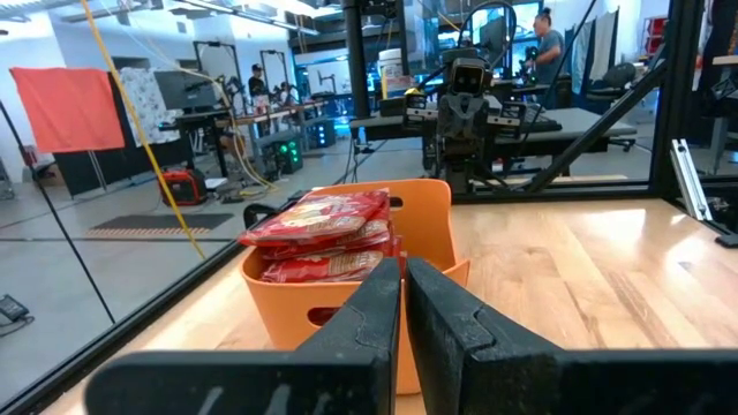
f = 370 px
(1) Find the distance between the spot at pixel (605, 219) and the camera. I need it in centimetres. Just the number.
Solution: 58.0
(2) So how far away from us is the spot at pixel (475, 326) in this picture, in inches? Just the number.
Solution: 2.5
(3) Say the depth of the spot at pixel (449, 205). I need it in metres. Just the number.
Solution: 0.467
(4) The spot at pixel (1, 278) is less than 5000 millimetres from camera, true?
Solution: yes
